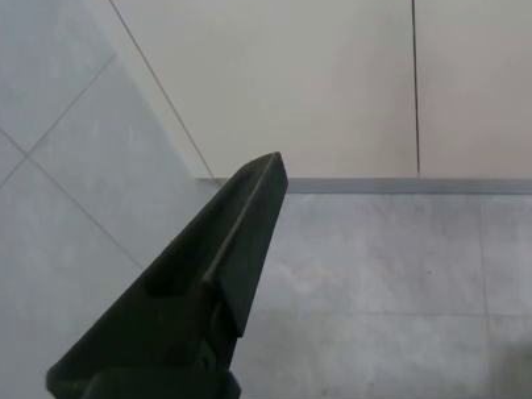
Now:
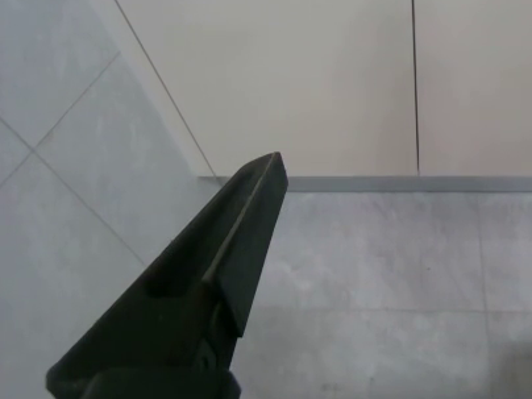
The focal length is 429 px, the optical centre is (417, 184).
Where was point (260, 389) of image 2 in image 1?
[258, 393]
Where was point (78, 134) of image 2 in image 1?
[73, 138]
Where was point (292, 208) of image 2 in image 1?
[292, 210]
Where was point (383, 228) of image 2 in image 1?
[383, 230]
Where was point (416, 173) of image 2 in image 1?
[417, 174]
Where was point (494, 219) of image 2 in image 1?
[495, 221]
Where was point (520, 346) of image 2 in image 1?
[521, 350]
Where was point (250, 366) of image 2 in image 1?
[249, 370]
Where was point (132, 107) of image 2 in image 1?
[129, 109]
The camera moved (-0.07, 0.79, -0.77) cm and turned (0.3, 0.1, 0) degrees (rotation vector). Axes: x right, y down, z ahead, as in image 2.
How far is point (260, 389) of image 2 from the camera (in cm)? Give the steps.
In image 1: (258, 393)
Lens distortion: small
Corrected for the turn = (258, 393) rotated by (-0.3, -0.1, 0) degrees = (257, 396)
Disparity in y = 396 - 389 = 7 px, too small to triangulate
Depth by eye ≈ 74.5 cm
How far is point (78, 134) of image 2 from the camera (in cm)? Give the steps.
In image 1: (73, 138)
Lens distortion: too large to triangulate
Depth by eye ≈ 58.6 cm
